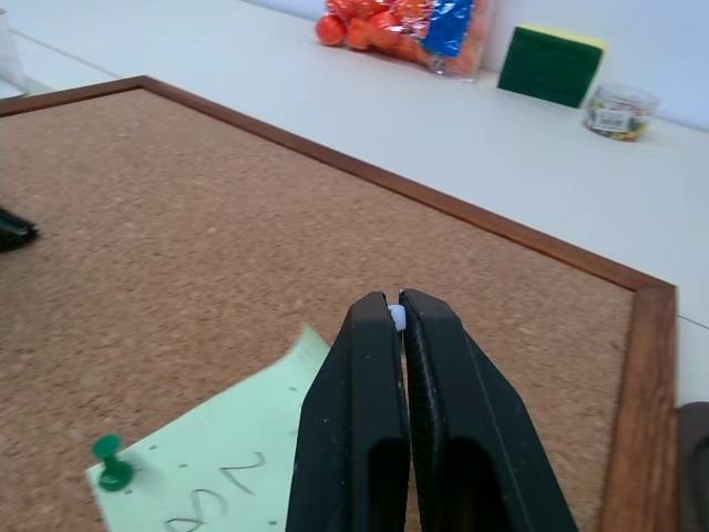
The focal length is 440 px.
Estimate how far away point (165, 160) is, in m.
0.25
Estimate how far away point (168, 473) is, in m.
0.11
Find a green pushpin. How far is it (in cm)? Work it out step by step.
Location: (110, 460)
Edge pixels: (107, 434), (119, 490)
Size in the image = sqrt((119 - 107)^2 + (490 - 434)^2) = 57 px
Real size: about 1.4 cm
Depth = focal length * real size / size in the image = 440 * 1.4 / 57 = 10.8 cm
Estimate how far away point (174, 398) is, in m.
0.13
